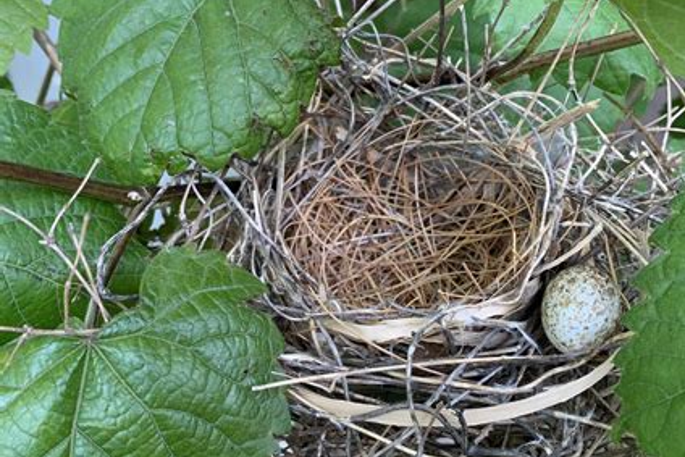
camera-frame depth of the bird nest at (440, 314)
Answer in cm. Its depth is about 35.4 cm.
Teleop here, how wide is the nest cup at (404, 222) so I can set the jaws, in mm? Something like 83 mm.
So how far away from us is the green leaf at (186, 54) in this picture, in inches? Roughly 13.7 in from the viewpoint.
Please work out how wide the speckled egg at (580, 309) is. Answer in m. About 0.019 m, judging by the image.
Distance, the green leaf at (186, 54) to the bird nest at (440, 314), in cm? Roughly 8.8 cm in a straight line.
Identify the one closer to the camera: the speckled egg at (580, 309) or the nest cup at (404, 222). That's the speckled egg.
